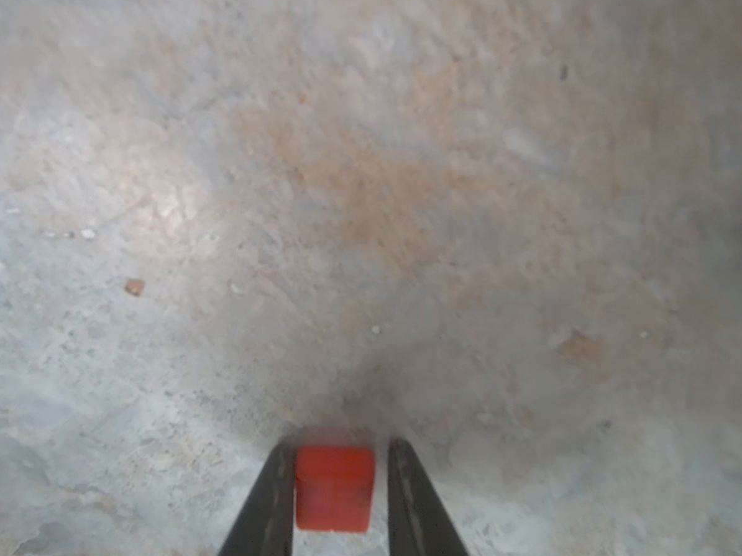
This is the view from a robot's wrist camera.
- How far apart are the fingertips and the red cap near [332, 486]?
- About 0.3 inches.
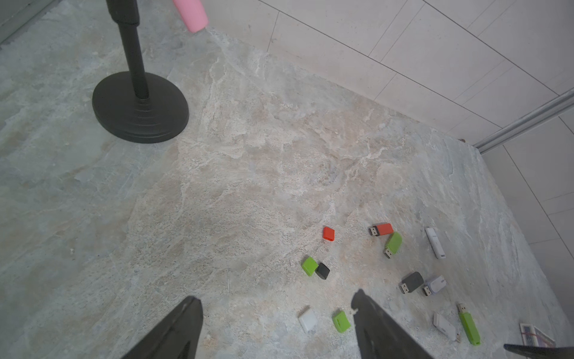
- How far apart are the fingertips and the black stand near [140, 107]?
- About 11.4 inches.
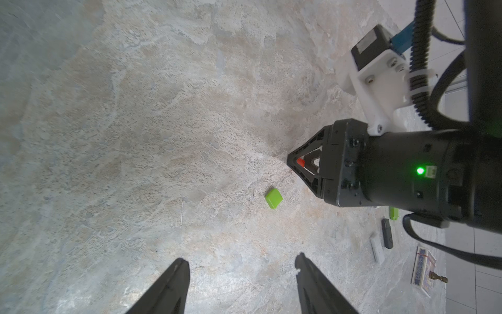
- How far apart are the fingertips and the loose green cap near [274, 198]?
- About 4.7 inches.
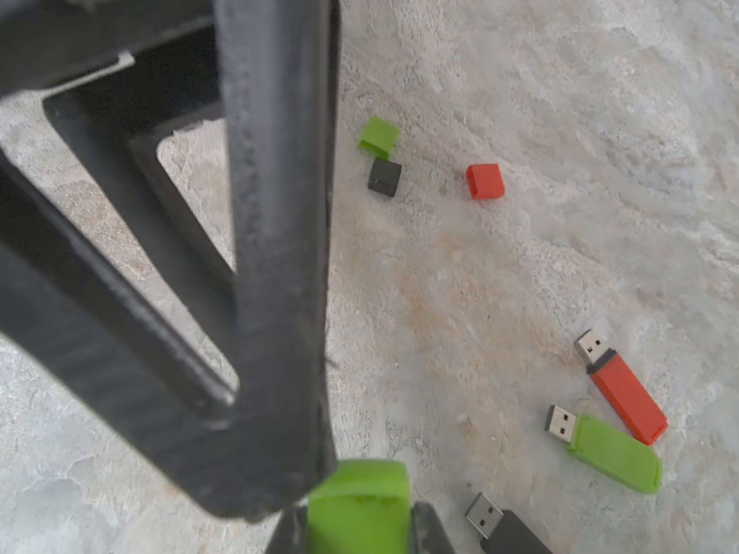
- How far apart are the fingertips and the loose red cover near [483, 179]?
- About 8.2 inches.
